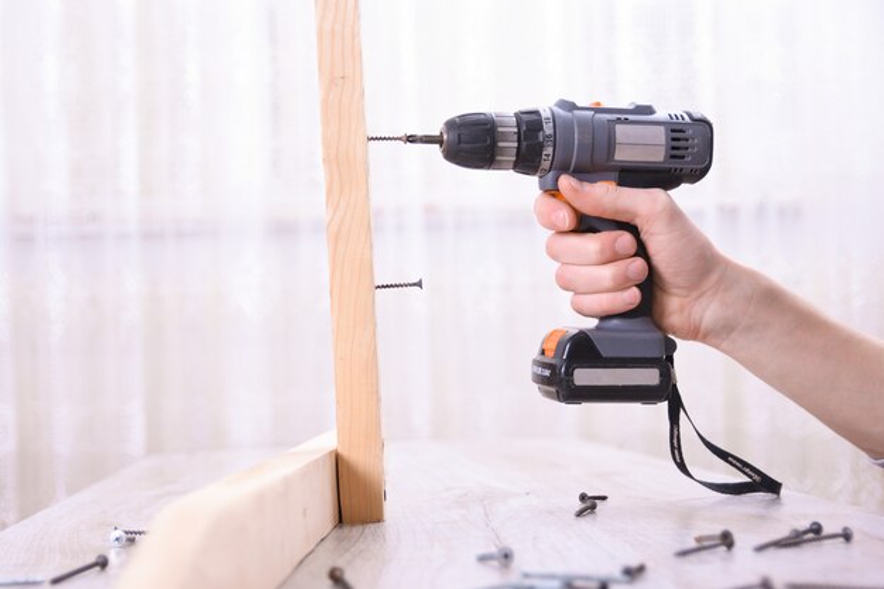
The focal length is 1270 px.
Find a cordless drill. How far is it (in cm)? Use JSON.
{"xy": [590, 160], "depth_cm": 85.3}
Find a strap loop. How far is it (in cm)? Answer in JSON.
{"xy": [723, 455], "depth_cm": 86.5}
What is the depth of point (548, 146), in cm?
84.4
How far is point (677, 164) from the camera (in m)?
0.867
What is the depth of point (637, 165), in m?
0.861
